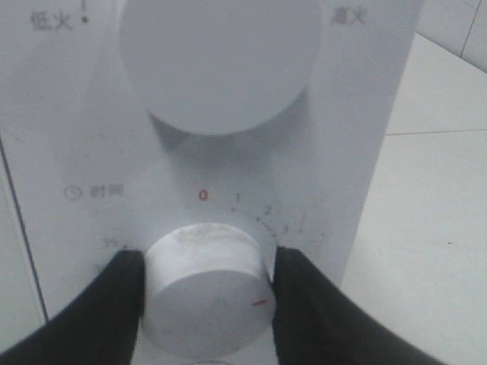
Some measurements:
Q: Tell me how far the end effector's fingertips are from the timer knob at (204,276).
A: Approximately 0.5 inches.
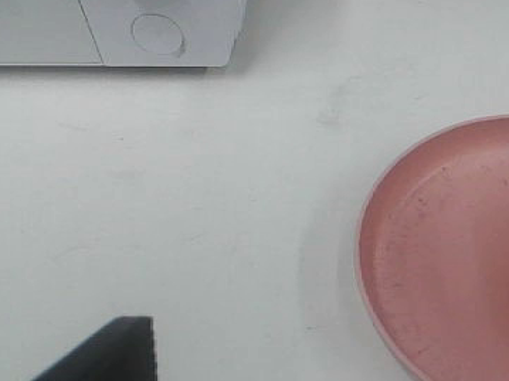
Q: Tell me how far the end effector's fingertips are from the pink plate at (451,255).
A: Approximately 12.3 inches.
